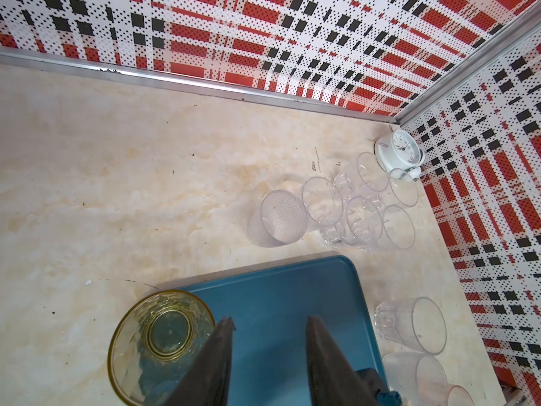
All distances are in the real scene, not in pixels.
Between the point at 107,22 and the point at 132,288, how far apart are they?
0.40 metres

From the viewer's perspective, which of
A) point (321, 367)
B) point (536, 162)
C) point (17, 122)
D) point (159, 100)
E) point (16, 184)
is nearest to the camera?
point (321, 367)

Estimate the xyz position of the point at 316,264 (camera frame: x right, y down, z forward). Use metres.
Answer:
(0.089, 0.111, 0.441)

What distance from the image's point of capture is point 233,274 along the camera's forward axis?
1.231 feet

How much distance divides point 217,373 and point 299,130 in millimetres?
527

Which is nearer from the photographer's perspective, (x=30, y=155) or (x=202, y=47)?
(x=30, y=155)

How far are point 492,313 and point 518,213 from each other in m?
0.26

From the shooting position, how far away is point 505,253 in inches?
22.79

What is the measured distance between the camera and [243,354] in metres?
0.34

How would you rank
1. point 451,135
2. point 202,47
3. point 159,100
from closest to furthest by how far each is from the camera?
point 159,100 → point 202,47 → point 451,135

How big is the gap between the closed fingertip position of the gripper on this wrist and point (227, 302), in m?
0.28

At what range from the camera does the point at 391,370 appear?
1.359 ft

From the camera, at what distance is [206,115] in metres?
0.45

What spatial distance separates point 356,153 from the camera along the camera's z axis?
0.60 metres

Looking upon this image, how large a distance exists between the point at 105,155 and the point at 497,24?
84.8 centimetres

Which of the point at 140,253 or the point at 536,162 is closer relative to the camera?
the point at 140,253

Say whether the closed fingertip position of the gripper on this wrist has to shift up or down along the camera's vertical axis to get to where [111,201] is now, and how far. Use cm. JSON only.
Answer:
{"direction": "up", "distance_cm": 5.2}

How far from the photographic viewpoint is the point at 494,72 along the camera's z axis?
572 millimetres

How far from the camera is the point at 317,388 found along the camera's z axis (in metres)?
0.08

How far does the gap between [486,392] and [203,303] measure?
0.69m

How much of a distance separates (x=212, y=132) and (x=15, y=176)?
0.935 feet

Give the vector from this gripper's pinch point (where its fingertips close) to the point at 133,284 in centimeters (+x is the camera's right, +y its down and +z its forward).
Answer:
(-18.9, 5.6, 22.0)

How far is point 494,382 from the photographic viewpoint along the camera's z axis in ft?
1.76

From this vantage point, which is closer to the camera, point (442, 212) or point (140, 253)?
point (140, 253)

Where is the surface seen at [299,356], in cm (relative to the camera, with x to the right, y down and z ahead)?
(4.7, 23.2, 37.2)

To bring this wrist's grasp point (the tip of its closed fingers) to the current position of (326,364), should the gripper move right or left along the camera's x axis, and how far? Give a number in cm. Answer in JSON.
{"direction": "right", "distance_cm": 1.8}

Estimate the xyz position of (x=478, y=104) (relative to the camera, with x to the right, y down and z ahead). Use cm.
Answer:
(54.9, -24.5, 60.5)
